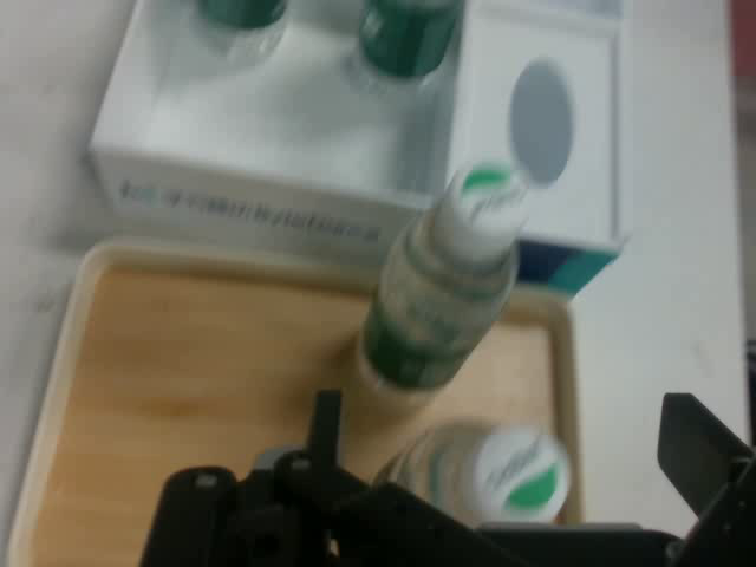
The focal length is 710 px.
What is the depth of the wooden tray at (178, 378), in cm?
40.9
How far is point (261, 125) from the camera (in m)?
0.484
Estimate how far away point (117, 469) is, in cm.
38.8
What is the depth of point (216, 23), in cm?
45.4
